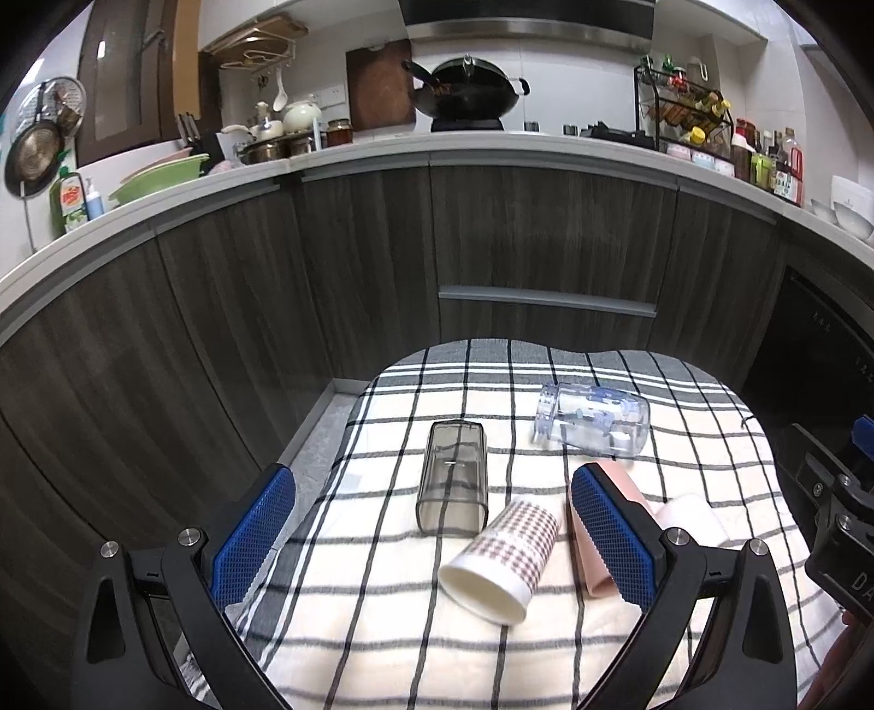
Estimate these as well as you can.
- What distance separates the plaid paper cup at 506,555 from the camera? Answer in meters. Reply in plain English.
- Seen from the camera, the plaid paper cup at 506,555 lies at a depth of 0.198 m.
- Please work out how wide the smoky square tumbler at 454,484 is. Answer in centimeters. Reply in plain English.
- For the smoky square tumbler at 454,484, the width is 5.4 cm.
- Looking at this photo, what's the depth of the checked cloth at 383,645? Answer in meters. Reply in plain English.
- From the viewpoint of this photo, the checked cloth at 383,645 is 0.193 m away.
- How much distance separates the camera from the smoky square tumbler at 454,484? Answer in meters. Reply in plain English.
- Looking through the camera, the smoky square tumbler at 454,484 is about 0.256 m away.
